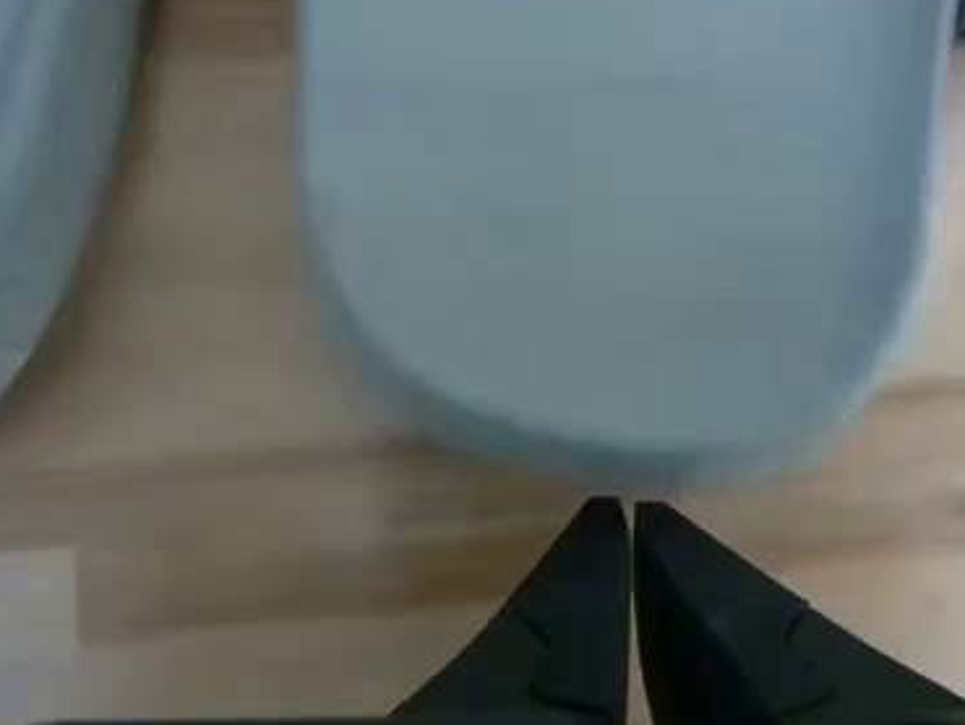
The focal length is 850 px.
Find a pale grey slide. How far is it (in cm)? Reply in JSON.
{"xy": [619, 103], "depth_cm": 10.2}
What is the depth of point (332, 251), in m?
0.099
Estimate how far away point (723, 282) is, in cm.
10.2
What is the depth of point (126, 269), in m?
0.118
